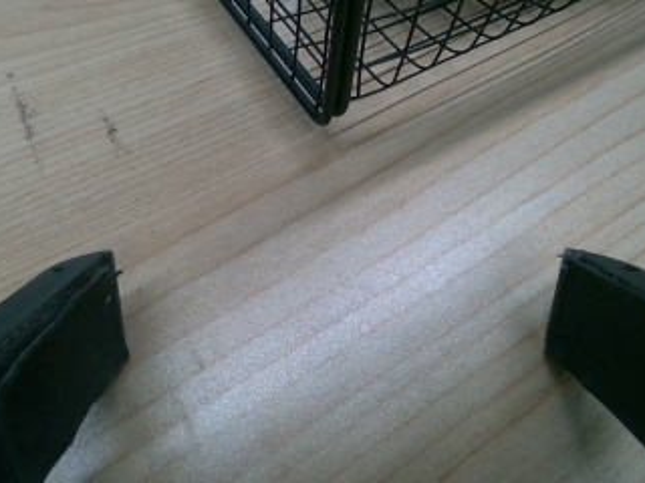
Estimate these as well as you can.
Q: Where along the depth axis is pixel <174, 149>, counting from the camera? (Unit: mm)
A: ~120 millimeters.
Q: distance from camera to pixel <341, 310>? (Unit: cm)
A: ~10.2 centimeters.
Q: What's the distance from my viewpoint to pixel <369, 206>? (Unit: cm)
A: ~11.6 centimeters.
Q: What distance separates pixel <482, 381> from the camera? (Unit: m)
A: ~0.097 meters.
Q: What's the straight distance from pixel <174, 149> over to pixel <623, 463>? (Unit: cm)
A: ~12.6 centimeters.
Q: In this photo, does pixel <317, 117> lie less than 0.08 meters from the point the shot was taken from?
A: No.
